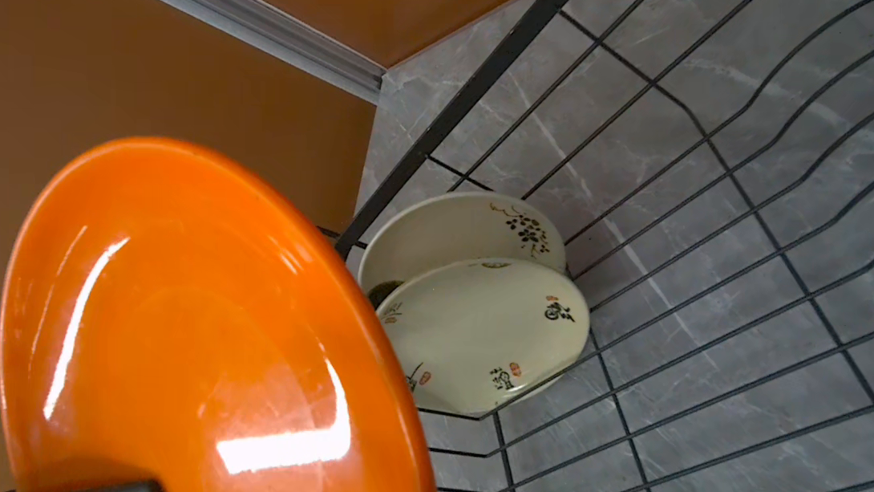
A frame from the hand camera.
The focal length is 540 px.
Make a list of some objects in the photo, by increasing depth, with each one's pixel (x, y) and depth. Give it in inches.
1. white floral bowl: [447, 229]; 14.9 in
2. white floral bowl: [473, 336]; 15.8 in

